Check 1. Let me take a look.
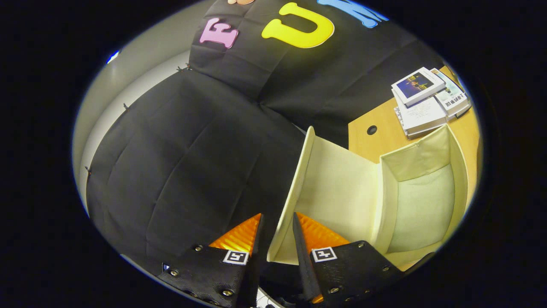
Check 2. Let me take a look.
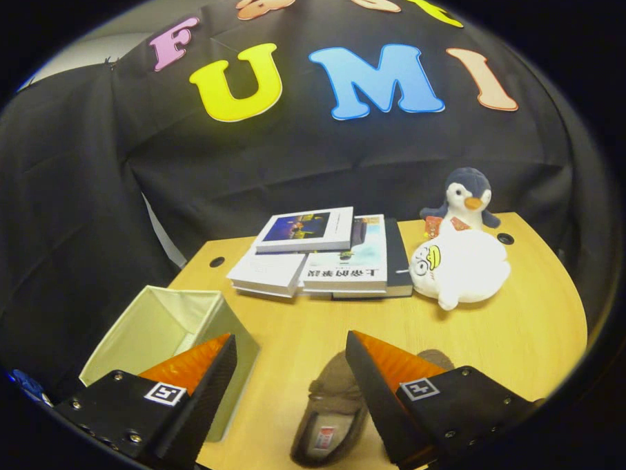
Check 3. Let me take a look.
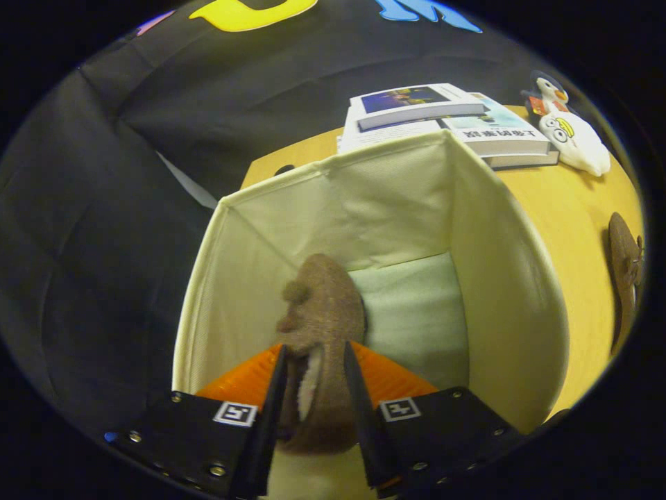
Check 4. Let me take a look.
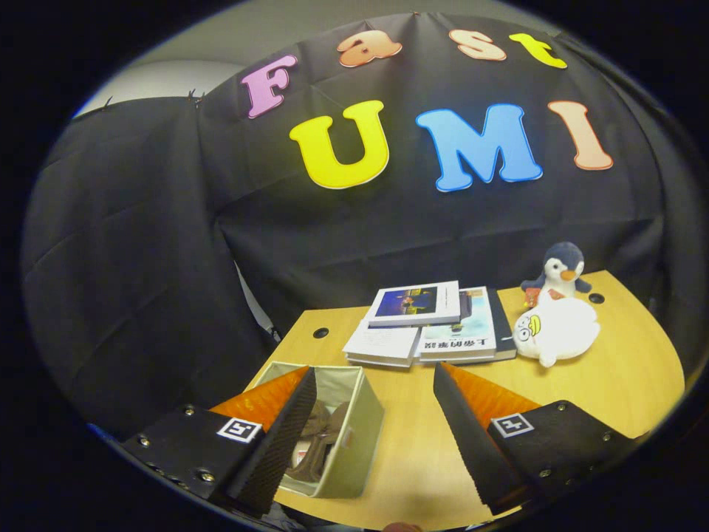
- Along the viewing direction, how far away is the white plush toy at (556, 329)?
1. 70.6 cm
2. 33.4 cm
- 2
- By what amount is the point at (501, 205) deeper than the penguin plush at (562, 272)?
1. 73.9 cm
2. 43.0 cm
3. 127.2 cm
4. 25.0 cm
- 4
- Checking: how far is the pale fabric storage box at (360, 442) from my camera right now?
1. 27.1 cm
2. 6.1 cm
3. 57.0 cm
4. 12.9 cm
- 1
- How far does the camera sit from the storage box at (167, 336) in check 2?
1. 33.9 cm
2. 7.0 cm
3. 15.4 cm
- 1
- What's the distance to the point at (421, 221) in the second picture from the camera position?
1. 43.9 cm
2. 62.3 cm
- 2
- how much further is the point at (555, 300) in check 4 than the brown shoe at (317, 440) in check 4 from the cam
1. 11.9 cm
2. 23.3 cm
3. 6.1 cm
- 3
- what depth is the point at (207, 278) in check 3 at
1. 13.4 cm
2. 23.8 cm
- 1
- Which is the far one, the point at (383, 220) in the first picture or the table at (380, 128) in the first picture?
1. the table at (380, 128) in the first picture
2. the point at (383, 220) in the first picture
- 1
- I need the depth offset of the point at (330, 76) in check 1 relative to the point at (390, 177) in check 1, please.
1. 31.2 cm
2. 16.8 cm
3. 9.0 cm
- 1
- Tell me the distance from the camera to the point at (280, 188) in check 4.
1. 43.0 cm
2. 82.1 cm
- 2
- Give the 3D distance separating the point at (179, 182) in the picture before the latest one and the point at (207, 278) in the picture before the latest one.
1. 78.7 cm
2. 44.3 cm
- 1
